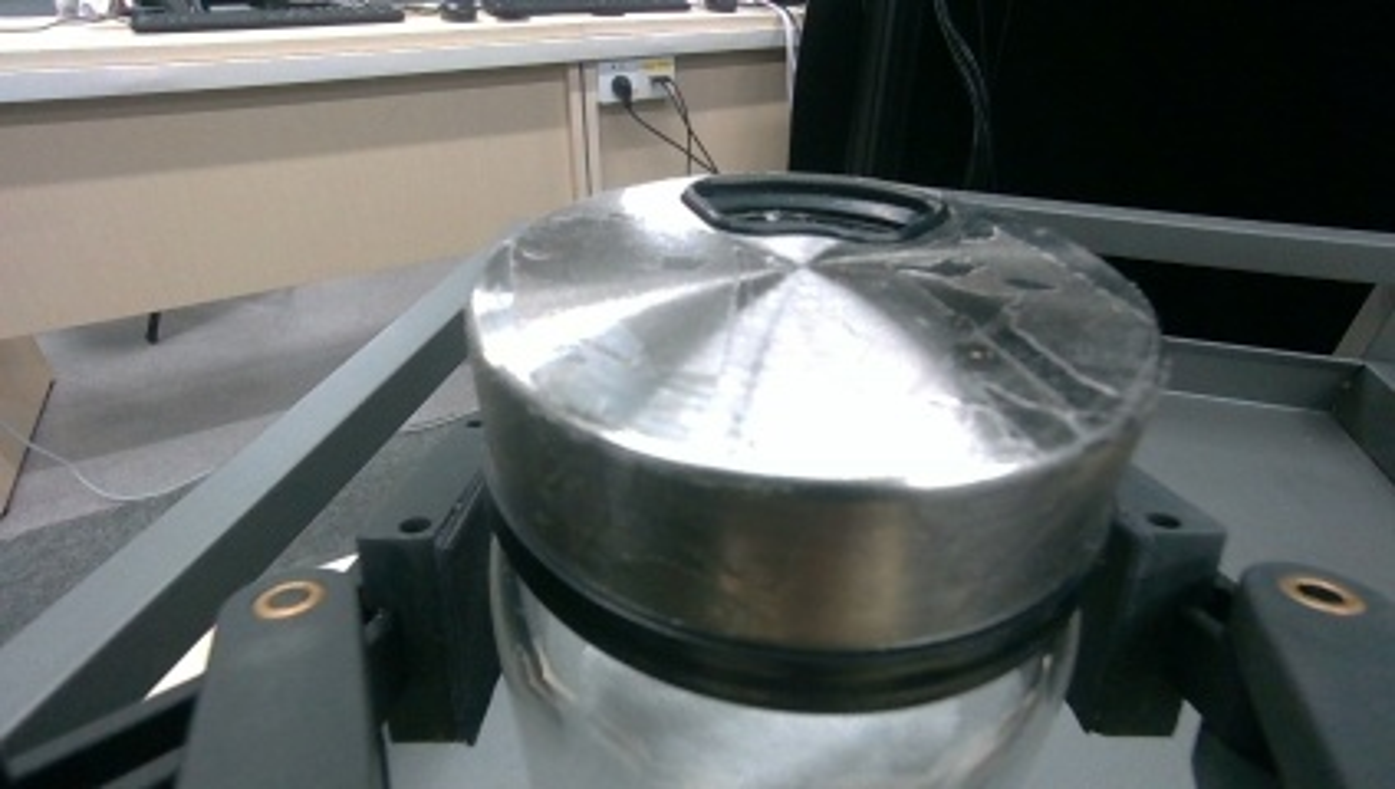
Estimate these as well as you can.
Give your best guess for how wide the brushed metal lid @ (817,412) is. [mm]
I'd say 53 millimetres.
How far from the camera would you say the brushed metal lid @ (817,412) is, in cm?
Approximately 5.3 centimetres.
